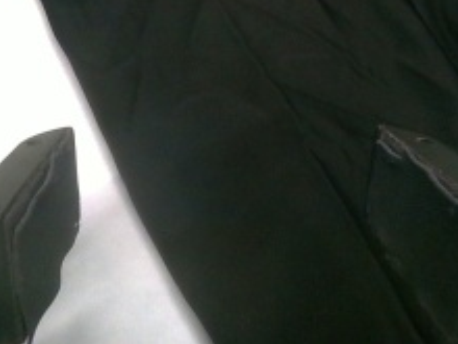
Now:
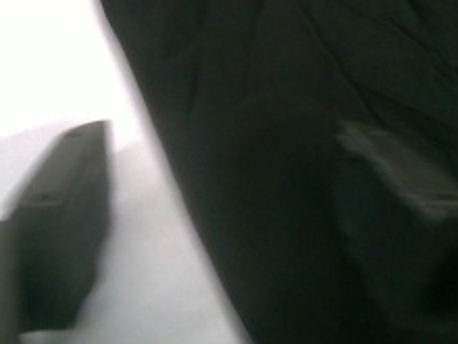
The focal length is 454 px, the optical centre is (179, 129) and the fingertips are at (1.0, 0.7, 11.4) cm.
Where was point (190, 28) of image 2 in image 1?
[131, 41]
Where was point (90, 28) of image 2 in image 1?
[41, 46]
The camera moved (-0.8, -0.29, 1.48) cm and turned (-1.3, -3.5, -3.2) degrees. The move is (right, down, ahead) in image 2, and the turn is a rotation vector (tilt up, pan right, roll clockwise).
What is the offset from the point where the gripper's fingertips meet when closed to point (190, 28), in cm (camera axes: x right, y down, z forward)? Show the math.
Same point in image 1: (131, 41)
Lens distortion: small
With the camera's turn undone = (131, 41) rotated by (1.3, 3.5, 3.2) degrees = (164, 29)
Parallax in x = 164 − 190 = -26 px
Pixels from centre = 164 − 179 = -15 px
Depth = (focal length × move right − pixels from centre × move ahead) / parallax = (454 × (-0.8) − (-15) × 1.48) / (-26) = (-363.2 − (-22.2)) / (-26) = -341 / (-26) = 13.1 cm
Right of the camera = (x − centre x) × depth / focal length = (190 − 179) × 13.1 / 454 = 0.3 cm
Down from the camera = (y − centre y) × depth / focal length = (28 − 129) × 13.1 / 454 = -2.9 cm
From the fingertips = (right, down, depth) − fingertips = (0.3, -2.9, 13.1) − (1.0, 0.7, 11.4) = (-0.7, -3.6, 1.7) cm
Between the fingers? no
